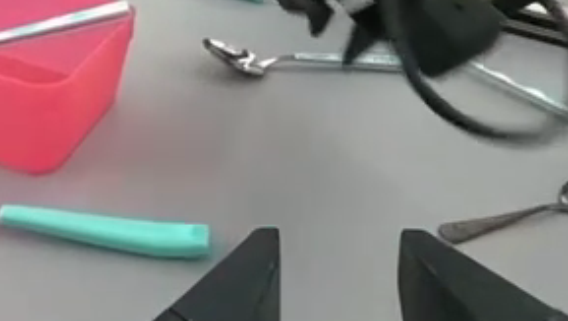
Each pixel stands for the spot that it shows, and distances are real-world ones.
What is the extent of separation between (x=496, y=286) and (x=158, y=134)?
1.204 feet

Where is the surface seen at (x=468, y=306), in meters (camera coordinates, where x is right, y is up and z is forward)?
(0.022, -0.017, 0.076)

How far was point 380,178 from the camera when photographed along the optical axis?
44.6 centimetres

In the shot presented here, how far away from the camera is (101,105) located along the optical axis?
41.7cm

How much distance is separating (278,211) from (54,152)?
137mm

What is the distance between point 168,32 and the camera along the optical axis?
545 millimetres

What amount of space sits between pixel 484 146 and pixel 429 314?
17.60 inches

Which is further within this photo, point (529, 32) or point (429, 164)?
point (529, 32)

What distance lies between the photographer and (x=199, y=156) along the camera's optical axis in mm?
422

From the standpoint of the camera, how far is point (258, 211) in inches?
15.42

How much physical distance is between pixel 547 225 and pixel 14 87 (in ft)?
1.171

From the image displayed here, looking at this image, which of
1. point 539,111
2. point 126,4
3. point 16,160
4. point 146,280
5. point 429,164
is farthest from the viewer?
point 539,111

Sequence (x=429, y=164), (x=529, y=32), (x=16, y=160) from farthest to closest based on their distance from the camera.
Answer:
(x=529, y=32) → (x=429, y=164) → (x=16, y=160)

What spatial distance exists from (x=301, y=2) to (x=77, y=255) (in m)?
0.176

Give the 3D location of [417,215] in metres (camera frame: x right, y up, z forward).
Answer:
(0.089, -0.036, 0.423)

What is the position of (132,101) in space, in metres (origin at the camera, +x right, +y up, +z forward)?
(-0.108, 0.042, 0.455)

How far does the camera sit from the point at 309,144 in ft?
1.508

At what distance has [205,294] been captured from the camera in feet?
0.258

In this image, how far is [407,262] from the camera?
9.8 cm

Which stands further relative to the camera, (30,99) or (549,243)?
(549,243)

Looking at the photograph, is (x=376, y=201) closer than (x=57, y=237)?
No

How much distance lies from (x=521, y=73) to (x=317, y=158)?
29.4 cm

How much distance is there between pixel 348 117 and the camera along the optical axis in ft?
1.642
